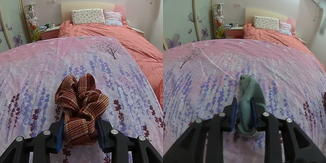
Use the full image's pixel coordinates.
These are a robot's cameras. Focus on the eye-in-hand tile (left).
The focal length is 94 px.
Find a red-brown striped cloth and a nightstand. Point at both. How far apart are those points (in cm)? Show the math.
Red-brown striped cloth: at (82, 105), depth: about 10.9 cm
Nightstand: at (49, 32), depth: about 148.9 cm
Offset across the image: about 132.5 cm
Depth offset = 148.9 - 10.9 = 138.0 cm
Straight-line distance = sqrt(offset across the image^2 + depth offset^2) = sqrt(132.5^2 + 138.0^2) = 191.3 cm
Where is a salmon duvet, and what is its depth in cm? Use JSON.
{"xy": [134, 42], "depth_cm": 96.0}
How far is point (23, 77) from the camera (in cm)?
18.4
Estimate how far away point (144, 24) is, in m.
1.66
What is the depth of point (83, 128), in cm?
8.4
